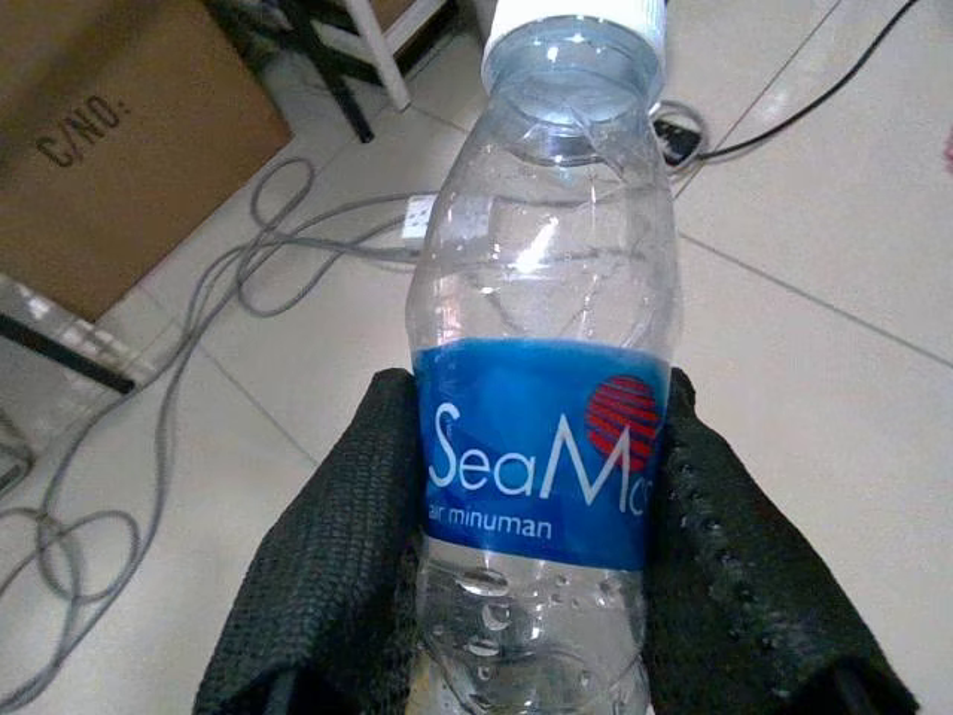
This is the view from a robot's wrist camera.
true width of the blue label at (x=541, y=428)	2.9 cm
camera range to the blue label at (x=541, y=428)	6.9 cm
